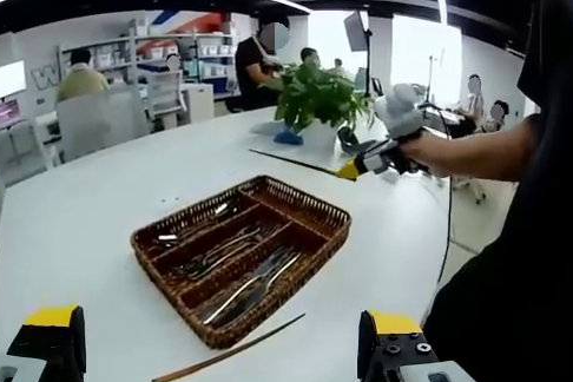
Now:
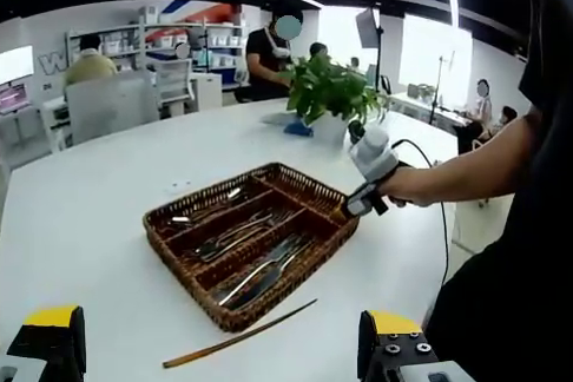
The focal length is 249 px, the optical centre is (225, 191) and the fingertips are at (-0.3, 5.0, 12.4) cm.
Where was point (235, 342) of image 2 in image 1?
[222, 358]
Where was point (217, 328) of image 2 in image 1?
[204, 345]
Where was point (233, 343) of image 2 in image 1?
[221, 360]
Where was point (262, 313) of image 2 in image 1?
[248, 329]
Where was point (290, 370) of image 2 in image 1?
out of view
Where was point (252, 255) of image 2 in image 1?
[239, 271]
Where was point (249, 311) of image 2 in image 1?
[234, 329]
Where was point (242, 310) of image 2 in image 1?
[226, 329]
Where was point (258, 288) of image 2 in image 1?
[245, 304]
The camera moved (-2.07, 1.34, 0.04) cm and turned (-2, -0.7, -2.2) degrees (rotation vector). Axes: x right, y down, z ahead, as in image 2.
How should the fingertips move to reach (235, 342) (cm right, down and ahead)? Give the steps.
Match in image 1: (222, 358)
Lens distortion: too large to triangulate
Estimated depth ~ 27.6 cm
Right of the camera ~ 1.3 cm
Down from the camera ~ 19.2 cm
From the fingertips = (right, down, depth) - fingertips = (1.3, 19.2, 27.6) - (-0.3, 5.0, 12.4) = (1.6, 14.2, 15.2) cm
Between the fingers? no
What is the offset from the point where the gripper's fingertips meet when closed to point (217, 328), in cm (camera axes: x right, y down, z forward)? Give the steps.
Match in image 1: (204, 345)
Lens distortion: too large to triangulate
Estimated depth ~ 29.3 cm
Right of the camera ~ -1.0 cm
Down from the camera ~ 18.0 cm
From the fingertips = (right, down, depth) - fingertips = (-1.0, 18.0, 29.3) - (-0.3, 5.0, 12.4) = (-0.7, 13.0, 16.9) cm
Between the fingers? no
